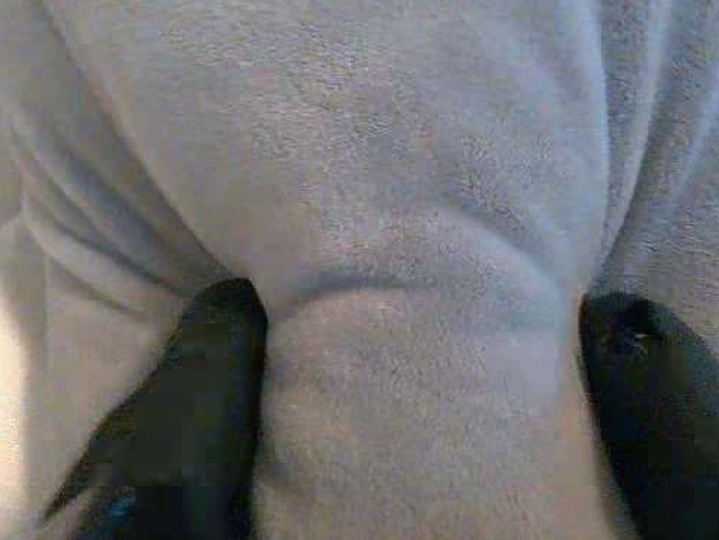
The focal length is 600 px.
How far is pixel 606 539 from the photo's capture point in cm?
6.8

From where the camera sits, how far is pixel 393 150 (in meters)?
0.070

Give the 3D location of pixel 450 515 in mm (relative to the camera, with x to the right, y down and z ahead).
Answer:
(10, 26, 63)

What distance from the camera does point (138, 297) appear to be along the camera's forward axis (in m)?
0.102

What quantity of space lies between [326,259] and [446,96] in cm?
2.4

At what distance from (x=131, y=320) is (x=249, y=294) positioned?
0.031 metres

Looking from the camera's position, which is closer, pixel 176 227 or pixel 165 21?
pixel 165 21

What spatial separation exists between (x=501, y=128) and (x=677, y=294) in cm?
4.6

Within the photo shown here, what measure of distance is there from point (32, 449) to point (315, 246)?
2.95 inches

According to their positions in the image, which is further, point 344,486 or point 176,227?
point 176,227

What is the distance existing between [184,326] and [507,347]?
41mm

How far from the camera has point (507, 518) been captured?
64 mm

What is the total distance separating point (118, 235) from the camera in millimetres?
99

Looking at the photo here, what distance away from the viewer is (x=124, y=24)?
0.232ft

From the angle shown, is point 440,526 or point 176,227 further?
point 176,227

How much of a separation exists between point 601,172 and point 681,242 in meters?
0.024

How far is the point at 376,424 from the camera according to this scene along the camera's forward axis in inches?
2.60

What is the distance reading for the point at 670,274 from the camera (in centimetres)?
9.5

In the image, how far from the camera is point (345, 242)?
0.071m

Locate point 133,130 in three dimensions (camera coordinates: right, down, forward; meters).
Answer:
(-0.030, -0.018, 0.080)

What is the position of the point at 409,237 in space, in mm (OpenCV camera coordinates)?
(6, -4, 70)
